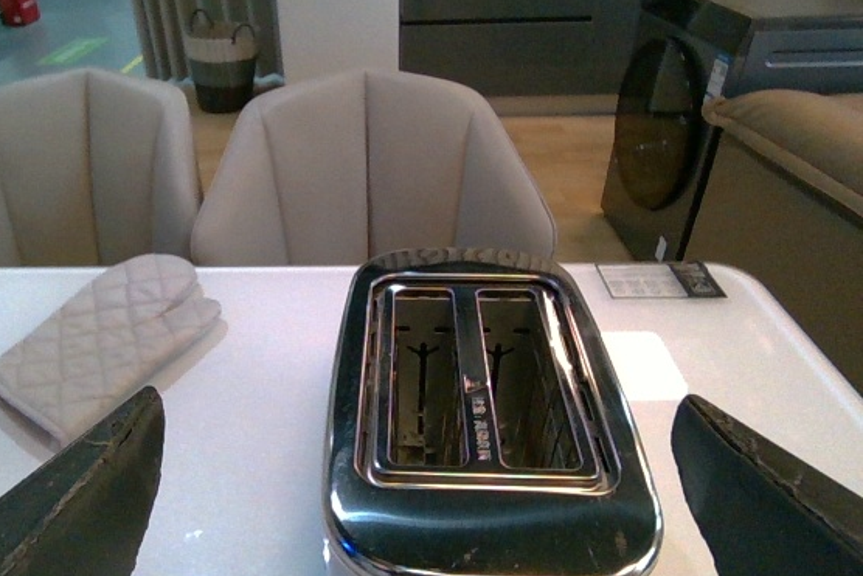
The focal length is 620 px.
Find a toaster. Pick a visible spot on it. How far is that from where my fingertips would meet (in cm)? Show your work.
Where the fingertips would meet: at (414, 413), depth ~ 10.0 cm
Toaster: at (491, 517), depth ~ 25.5 cm
Ahead = object depth - fingertip depth = 25.5 - 10.0 = 15.5 cm
Right of the fingertips ~ 4.4 cm
Down from the fingertips ~ 7.8 cm
Distance = sqrt(ahead**2 + right**2 + down**2) = sqrt(15.5**2 + 4.4**2 + 7.8**2) = 17.9 cm
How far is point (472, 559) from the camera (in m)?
0.24
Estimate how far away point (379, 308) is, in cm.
38.2
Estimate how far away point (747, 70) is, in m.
1.51
